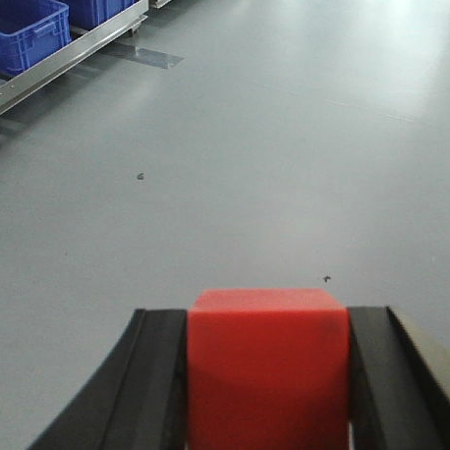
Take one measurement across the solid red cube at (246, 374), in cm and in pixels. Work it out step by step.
True size ≈ 3.5 cm
Edge pixels: (188, 374), (347, 374)
Size in the image = 347 - 188 = 159 px
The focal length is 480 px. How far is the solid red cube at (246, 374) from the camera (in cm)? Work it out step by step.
Depth = focal length · true size / size in the image = 480 · 3.5 / 159 = 10.6 cm
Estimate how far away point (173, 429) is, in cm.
8.8
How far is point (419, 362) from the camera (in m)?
0.10
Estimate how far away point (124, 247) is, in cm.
145.2
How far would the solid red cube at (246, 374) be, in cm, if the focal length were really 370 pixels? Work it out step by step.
Depth = focal length · true size / size in the image = 370 · 3.5 / 159 = 8.1 cm
